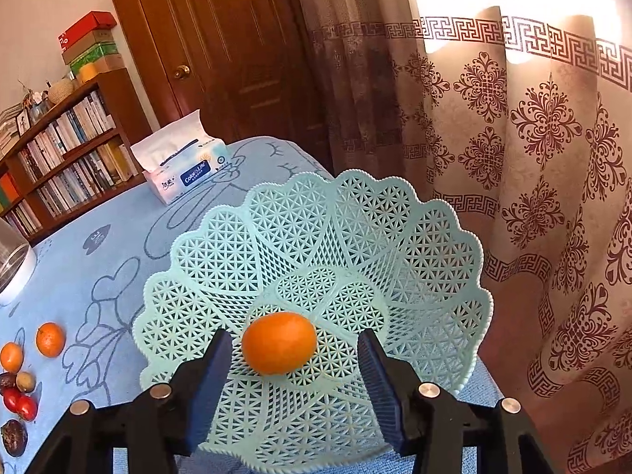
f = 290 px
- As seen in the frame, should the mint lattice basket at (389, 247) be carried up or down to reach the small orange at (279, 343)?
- Down
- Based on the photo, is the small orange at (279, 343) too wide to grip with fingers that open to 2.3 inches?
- No
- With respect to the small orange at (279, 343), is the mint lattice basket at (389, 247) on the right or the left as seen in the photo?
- Right
